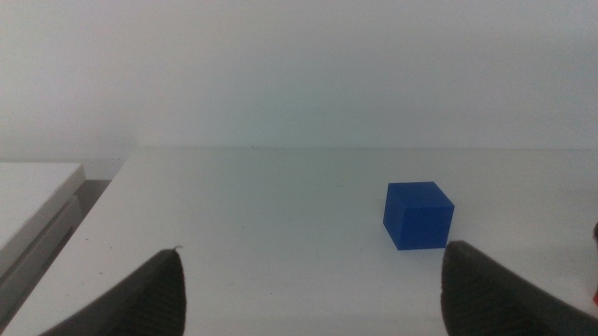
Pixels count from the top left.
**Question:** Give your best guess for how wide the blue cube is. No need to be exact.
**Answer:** 0.07 m

